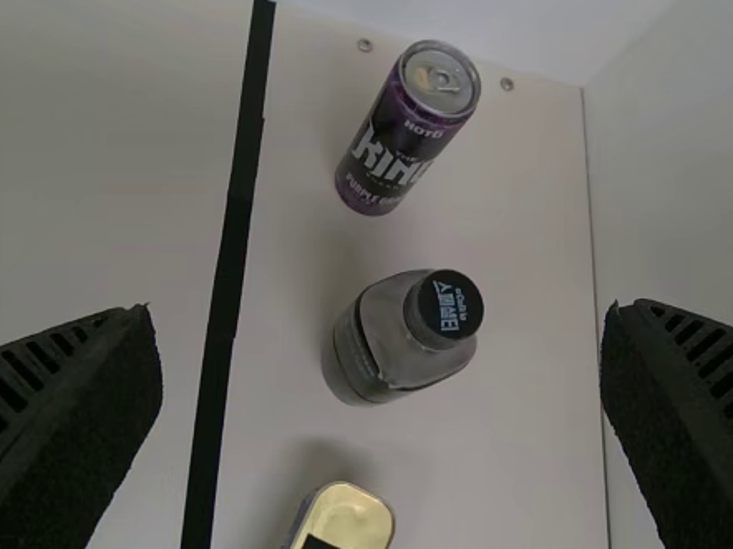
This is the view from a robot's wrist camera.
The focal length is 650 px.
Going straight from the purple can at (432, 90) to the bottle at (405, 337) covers 15 centimeters.
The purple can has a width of 5 centimeters.
